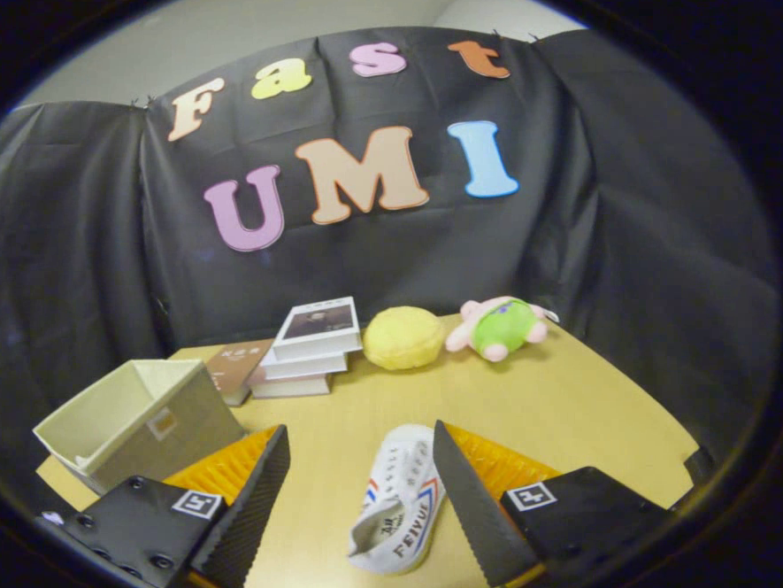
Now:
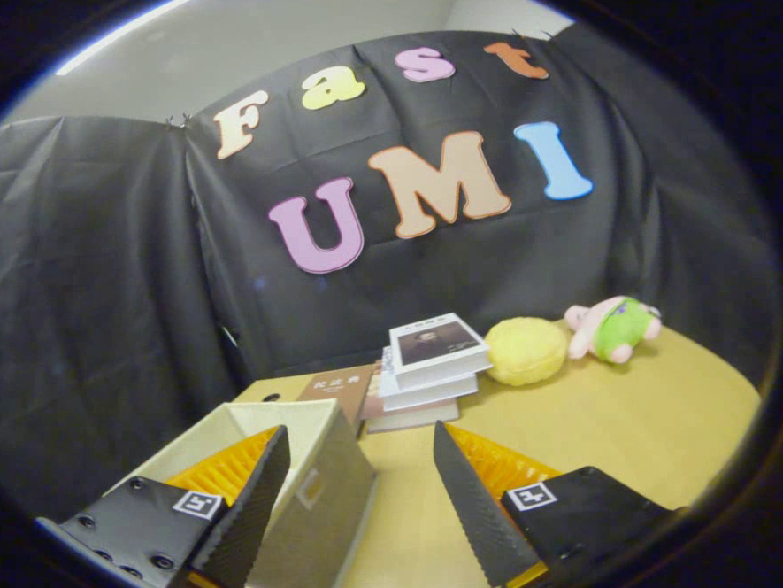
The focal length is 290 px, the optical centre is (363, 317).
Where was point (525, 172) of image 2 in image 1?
[449, 168]
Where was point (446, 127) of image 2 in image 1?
[379, 122]
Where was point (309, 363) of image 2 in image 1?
[229, 335]
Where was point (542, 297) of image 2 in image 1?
[449, 290]
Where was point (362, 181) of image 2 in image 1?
[288, 169]
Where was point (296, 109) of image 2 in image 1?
[245, 98]
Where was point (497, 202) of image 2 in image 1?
[414, 195]
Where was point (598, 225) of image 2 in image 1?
[517, 225]
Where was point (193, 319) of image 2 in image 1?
[129, 291]
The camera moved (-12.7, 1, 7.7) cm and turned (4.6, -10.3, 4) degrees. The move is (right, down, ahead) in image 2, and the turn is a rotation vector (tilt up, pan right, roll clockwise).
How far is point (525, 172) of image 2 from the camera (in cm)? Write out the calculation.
Match in image 1: (449, 168)
Lens distortion: too large to triangulate
Estimated depth ≈ 70.6 cm
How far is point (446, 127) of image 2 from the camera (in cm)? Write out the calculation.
Match in image 1: (379, 122)
Lens distortion: too large to triangulate
Estimated depth ≈ 72.8 cm
